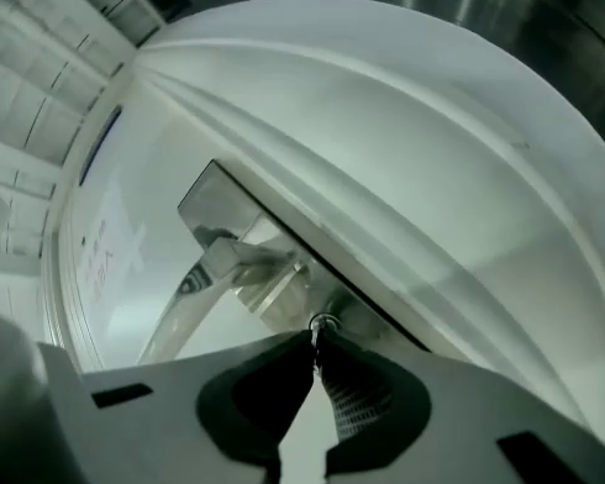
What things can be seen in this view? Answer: A white door with a shiny metal handle and plate, red writing on the door, and the dark-tipped jaws of a gripper.
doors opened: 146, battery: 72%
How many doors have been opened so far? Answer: 146 doors
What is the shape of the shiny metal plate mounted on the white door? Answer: A long rectangle
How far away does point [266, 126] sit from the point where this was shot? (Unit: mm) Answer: 135 mm
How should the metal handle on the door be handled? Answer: Grip the lever firmly and turn it gently, without forcing it.
